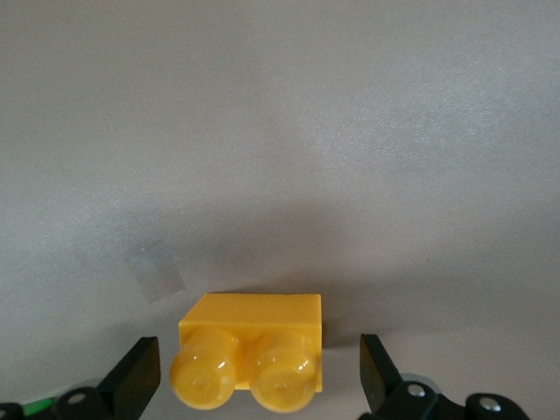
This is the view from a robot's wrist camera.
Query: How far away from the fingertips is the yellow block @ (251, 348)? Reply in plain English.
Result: My estimate: 2 cm.
